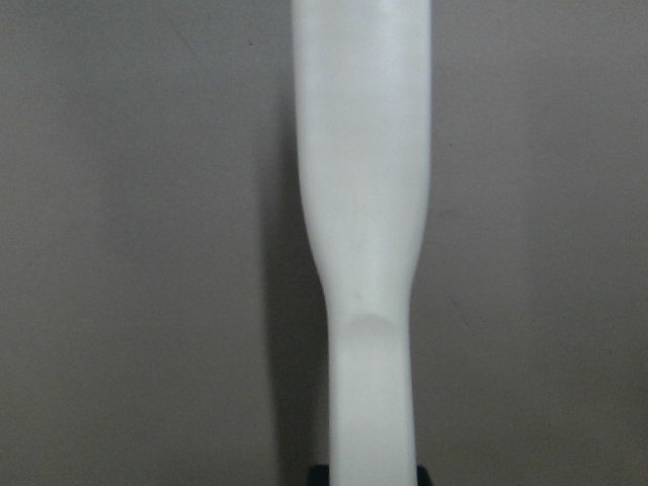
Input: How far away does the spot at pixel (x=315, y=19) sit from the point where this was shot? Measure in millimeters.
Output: roughly 152 millimeters
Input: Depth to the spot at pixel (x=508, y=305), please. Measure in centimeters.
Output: roughly 29.7 centimeters
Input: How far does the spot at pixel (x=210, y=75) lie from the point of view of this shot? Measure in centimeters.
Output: roughly 27.5 centimeters
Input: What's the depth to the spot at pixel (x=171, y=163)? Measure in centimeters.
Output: roughly 27.8 centimeters
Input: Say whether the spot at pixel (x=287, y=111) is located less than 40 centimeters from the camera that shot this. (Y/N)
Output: Y
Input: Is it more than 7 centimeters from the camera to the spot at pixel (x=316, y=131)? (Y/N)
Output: Y
